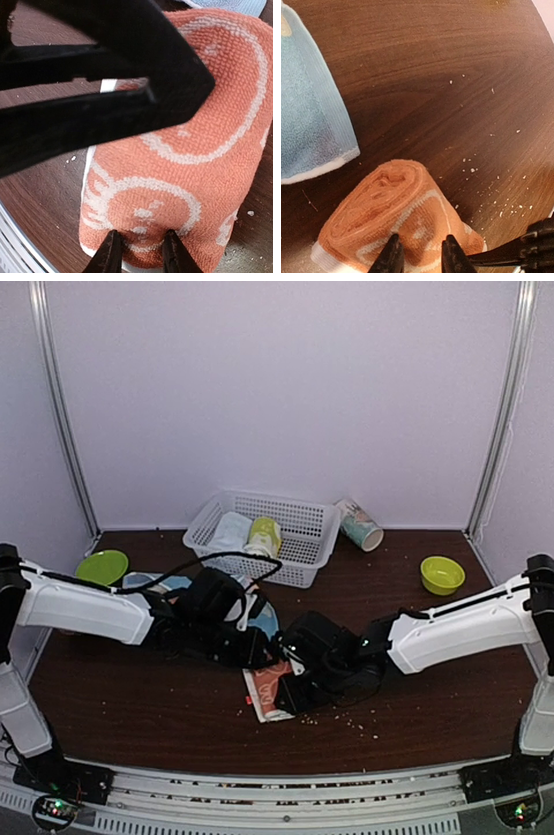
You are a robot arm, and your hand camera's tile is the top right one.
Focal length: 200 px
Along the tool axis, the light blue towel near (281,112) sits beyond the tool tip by 0.042 m.
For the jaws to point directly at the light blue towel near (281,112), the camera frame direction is up.
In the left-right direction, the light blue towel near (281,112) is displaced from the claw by 0.094 m to the left.
